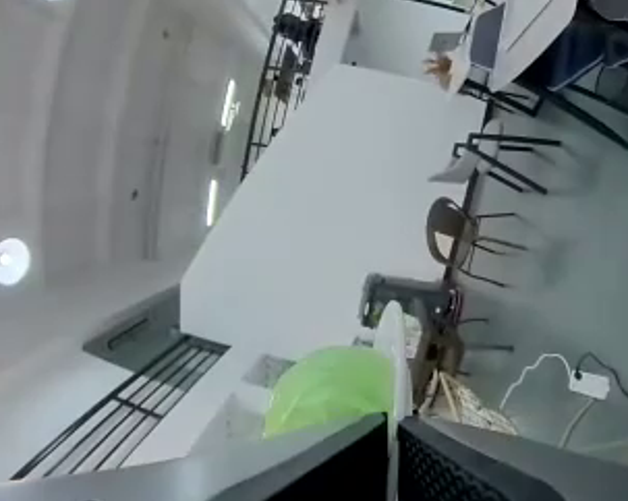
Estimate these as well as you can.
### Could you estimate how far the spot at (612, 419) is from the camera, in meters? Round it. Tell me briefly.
Looks like 0.7 meters.

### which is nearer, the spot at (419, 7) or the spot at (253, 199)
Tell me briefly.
Should be the spot at (253, 199).

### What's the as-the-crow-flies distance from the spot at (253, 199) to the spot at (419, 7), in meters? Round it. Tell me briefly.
That's roughly 5.3 meters.

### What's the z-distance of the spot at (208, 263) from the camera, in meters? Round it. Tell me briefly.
4.3 meters, roughly.

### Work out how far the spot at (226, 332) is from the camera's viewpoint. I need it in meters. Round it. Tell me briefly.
4.4 meters.

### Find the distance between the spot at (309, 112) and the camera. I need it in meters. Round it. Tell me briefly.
Somewhere near 3.7 meters.

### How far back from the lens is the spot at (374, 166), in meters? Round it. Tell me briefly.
Roughly 3.6 meters from the viewpoint.

